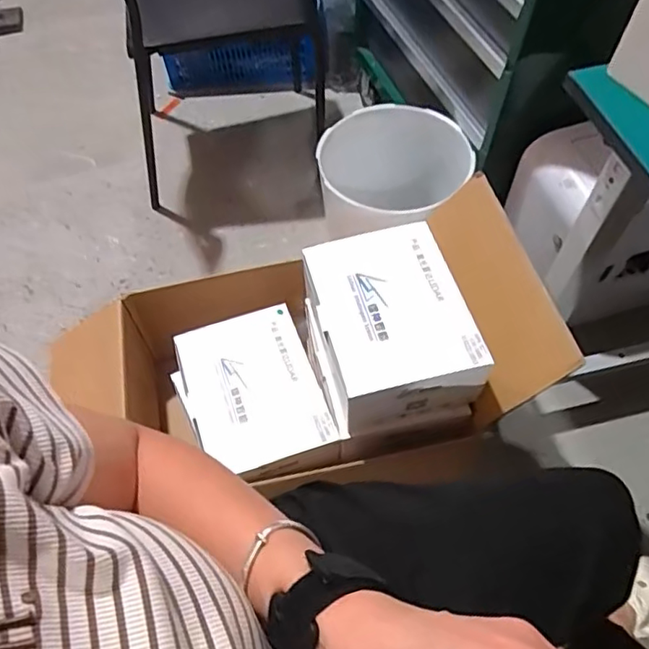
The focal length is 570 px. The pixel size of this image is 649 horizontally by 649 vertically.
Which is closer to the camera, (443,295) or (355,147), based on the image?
(443,295)

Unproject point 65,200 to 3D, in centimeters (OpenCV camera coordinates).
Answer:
(-70.1, -33.5, 148.3)

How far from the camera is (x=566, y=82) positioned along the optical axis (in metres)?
0.59

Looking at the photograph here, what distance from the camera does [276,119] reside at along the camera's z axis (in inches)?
64.11

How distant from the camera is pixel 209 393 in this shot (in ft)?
3.02

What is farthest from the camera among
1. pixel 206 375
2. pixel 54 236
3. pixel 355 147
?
pixel 54 236

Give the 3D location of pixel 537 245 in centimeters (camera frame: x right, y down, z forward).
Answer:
(38.0, -14.4, 107.2)

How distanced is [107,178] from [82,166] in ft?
0.36

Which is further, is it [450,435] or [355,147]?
[355,147]

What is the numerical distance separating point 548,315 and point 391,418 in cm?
26.4

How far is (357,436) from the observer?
2.915ft

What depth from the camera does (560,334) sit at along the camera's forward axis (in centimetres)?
79.1

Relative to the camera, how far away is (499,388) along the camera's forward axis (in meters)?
0.84

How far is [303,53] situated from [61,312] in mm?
959

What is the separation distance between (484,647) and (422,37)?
1.36 meters

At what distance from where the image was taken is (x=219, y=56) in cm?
150.4

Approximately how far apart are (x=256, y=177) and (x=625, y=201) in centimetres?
104.9

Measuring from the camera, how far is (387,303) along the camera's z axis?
2.798 ft

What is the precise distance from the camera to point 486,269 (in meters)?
0.88

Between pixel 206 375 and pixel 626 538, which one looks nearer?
pixel 626 538

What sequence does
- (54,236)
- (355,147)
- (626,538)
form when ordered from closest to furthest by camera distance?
(626,538) < (355,147) < (54,236)

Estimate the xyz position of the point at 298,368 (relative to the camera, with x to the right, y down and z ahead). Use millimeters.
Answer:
(-46, 72, 956)

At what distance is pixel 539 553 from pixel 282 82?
144.4 cm
